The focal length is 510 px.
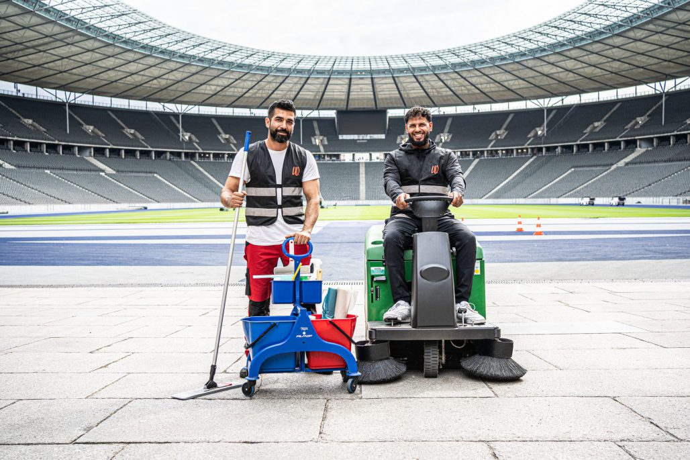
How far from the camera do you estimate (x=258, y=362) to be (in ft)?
11.1

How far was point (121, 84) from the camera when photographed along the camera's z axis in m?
53.1

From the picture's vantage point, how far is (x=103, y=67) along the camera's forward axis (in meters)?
46.6

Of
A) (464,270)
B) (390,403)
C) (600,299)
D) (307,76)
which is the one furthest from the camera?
(307,76)

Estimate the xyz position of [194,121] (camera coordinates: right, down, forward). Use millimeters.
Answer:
(-20876, -14971, 70562)

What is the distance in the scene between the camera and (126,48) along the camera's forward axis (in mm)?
41531

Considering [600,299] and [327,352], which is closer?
[327,352]

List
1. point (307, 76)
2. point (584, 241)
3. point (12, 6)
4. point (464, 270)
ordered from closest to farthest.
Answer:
point (464, 270) < point (584, 241) < point (12, 6) < point (307, 76)

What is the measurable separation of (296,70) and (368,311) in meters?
51.2

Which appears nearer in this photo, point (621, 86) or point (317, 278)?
point (317, 278)

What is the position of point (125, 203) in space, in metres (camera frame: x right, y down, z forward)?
(-22.35, -2.73, 51.78)

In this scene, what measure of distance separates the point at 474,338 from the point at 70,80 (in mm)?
57192

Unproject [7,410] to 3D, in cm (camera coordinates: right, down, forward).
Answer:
(-209, 112, 315)

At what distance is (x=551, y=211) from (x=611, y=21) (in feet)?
49.1

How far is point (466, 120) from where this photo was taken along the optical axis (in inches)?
2815

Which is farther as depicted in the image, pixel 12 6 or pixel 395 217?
pixel 12 6

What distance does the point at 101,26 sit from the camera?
3731 cm

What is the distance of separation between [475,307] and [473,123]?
7076 centimetres

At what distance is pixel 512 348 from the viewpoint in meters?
3.66

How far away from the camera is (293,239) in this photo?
3.78m

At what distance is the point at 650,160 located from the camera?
53.1 meters

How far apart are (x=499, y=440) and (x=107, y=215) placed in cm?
3877

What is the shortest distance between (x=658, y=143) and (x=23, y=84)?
222ft
